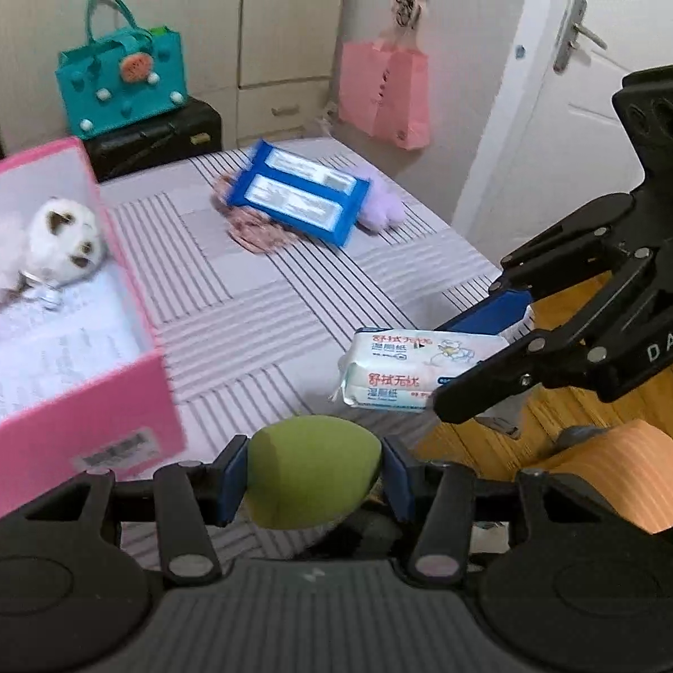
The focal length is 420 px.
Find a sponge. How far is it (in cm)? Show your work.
Location: (311, 467)
Endpoints: (248, 469), (376, 476)
Size in pixels = √((376 - 248)² + (476 - 469)²) = 128 px
Physical size ≈ 4.1 cm
Distance = focal length · physical size / size in pixels = 420 · 4.1 / 128 = 13.5 cm
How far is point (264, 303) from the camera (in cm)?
35.7
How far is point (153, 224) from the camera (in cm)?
40.9
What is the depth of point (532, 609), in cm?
4.6
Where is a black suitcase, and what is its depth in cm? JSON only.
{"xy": [186, 132], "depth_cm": 88.4}
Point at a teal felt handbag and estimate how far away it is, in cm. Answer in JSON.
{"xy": [127, 77], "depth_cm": 71.0}
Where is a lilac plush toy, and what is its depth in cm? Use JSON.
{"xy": [383, 209], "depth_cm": 41.9}
